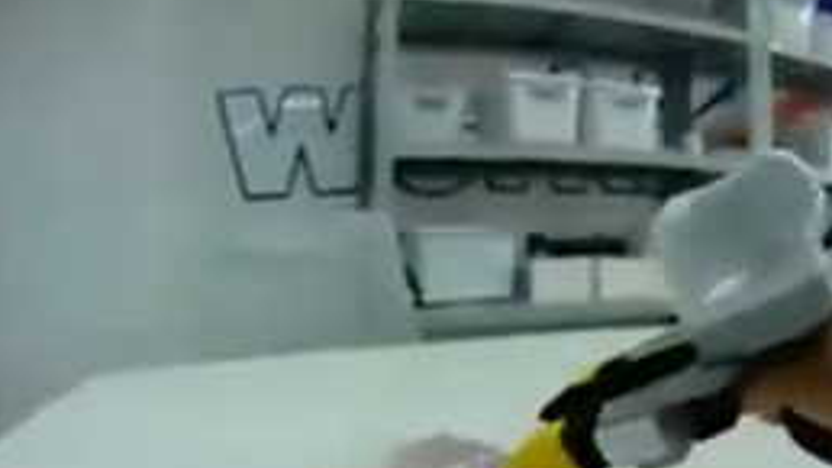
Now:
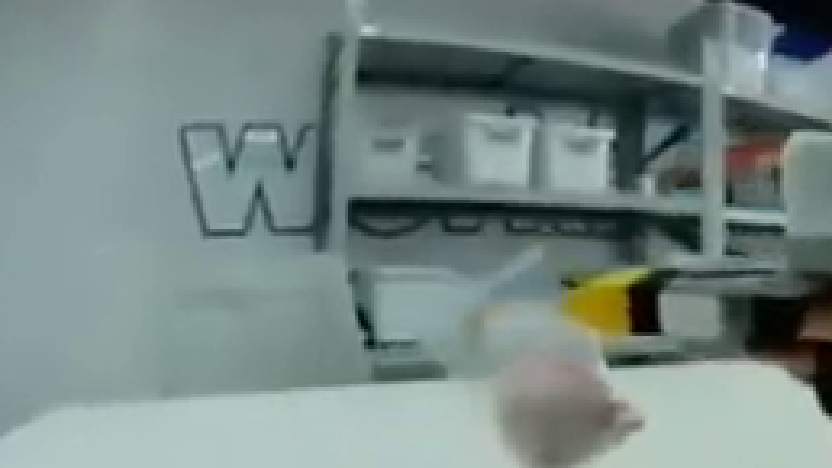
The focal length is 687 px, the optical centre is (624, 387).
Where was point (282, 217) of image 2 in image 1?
[324, 180]
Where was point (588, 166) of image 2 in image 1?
[635, 123]
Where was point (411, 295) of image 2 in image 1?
[458, 254]
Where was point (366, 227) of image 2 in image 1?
[410, 187]
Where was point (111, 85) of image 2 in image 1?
[145, 54]
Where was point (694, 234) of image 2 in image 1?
hidden
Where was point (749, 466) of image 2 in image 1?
hidden
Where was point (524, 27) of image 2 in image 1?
out of view
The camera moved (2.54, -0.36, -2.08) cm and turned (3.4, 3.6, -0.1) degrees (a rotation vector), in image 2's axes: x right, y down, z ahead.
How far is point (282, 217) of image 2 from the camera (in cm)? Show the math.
Same point in image 1: (324, 180)
Lens distortion: too large to triangulate
Depth by eye ≈ 249.3 cm
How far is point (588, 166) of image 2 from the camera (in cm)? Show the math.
Same point in image 1: (635, 123)
Lens distortion: too large to triangulate
Depth by eye ≈ 250.4 cm
